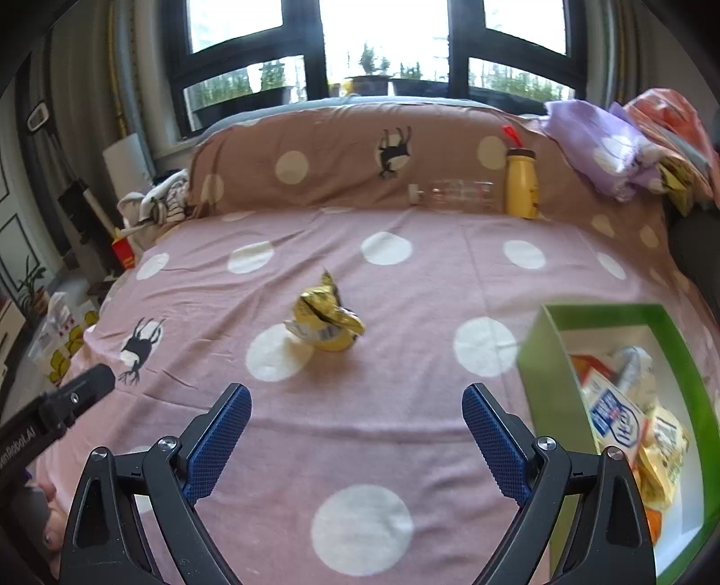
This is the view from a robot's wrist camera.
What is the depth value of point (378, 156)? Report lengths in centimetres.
48cm
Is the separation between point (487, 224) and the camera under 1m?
yes
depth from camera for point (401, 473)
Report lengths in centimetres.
18cm
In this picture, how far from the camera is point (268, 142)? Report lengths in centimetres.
47cm
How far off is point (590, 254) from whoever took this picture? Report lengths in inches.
14in
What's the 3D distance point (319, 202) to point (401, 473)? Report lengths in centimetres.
50cm
